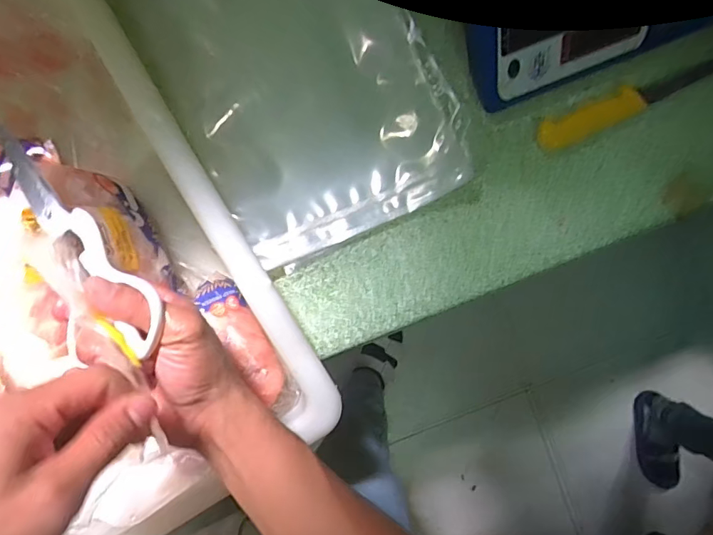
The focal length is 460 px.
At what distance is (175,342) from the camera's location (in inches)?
11.91

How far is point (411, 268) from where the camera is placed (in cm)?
49.8

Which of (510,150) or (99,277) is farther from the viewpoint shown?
(510,150)

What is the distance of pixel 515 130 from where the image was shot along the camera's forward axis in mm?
508

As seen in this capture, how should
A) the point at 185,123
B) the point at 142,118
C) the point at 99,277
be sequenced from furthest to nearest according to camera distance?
1. the point at 185,123
2. the point at 142,118
3. the point at 99,277

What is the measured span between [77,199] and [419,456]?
1.194 m

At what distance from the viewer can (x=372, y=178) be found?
48.5 centimetres

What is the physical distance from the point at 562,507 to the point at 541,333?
0.523 metres

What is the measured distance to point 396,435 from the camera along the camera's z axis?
4.251ft

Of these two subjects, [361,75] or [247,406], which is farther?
[361,75]

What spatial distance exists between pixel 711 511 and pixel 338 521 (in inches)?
59.90

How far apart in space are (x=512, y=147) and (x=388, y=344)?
33.38 inches

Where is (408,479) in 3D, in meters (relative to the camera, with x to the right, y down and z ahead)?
(0.152, 0.609, 1.314)

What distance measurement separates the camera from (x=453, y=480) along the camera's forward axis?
1315mm

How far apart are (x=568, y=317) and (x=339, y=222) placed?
1.303 meters

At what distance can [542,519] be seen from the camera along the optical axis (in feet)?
4.401

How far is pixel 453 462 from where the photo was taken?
4.333 feet

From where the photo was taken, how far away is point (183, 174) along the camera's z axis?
419mm

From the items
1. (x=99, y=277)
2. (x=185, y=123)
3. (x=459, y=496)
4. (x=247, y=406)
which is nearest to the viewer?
(x=99, y=277)

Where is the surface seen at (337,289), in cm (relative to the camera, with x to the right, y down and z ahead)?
(-2.0, 2.4, 49.3)

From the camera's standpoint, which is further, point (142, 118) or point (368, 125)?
point (368, 125)

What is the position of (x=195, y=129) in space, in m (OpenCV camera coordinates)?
(-0.171, -0.147, 0.495)

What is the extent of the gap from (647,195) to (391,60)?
328 mm
